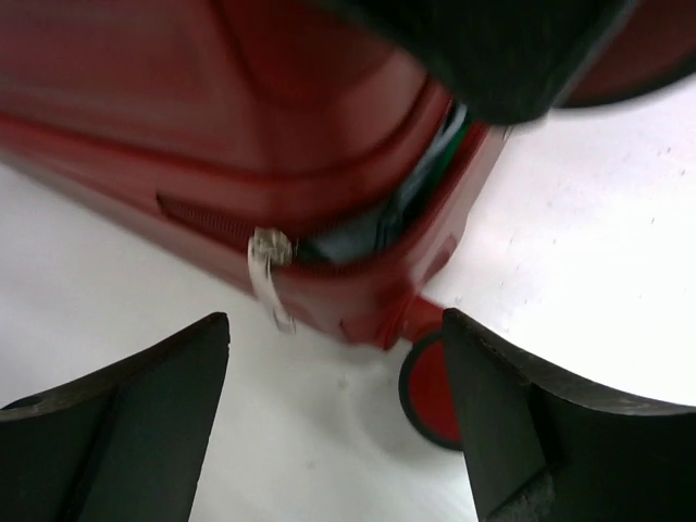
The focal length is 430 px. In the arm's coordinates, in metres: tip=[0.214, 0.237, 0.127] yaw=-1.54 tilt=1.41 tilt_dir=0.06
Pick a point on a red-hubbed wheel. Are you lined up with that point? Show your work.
Red-hubbed wheel: pixel (426, 393)
Where the gripper would land if lowered straight down: (372, 394)
Offset right in the image: about 0.030 m
Offset up in the image: about -0.013 m
Image right, in the arm's axes = (cos(yaw), sin(yaw)) = (cos(-1.54), sin(-1.54)) = (0.031, -1.000)
Image up, in the arm's axes = (-sin(yaw), cos(yaw)) = (1.000, 0.031)
Move = offset right * image right + offset up * image up = 0.030 * (0.031, -1.000) + (-0.013) * (1.000, 0.031) = (-0.012, -0.030) m
Target = tip + move = (0.214, 0.237) + (-0.012, -0.030) = (0.202, 0.207) m
Distance to move = sqrt((-0.012)^2 + (-0.030)^2) = 0.032 m
Lined up (within 0.02 m)? 0.032 >= 0.02, so no
